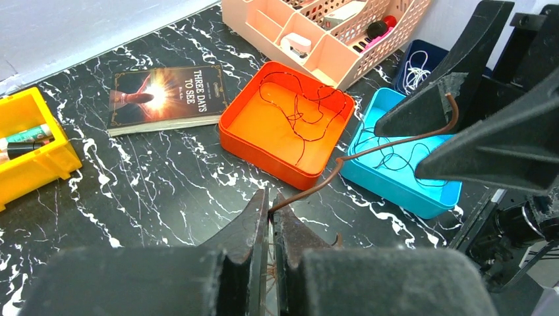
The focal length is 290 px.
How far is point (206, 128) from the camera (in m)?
0.511
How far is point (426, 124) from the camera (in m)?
0.221
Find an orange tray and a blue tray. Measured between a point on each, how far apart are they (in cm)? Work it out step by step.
Orange tray: at (266, 136), depth ≈ 51.4 cm
Blue tray: at (428, 197), depth ≈ 43.2 cm
Difference in the image plane ≈ 26.8 cm
Depth difference = 51.4 - 43.2 = 8.2 cm
Total distance = sqrt(difference in the image plane^2 + depth difference^2) = sqrt(26.8^2 + 8.2^2) = 28.0 cm
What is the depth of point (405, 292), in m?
0.030
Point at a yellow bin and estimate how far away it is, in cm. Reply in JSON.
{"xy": [45, 164], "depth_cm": 39.0}
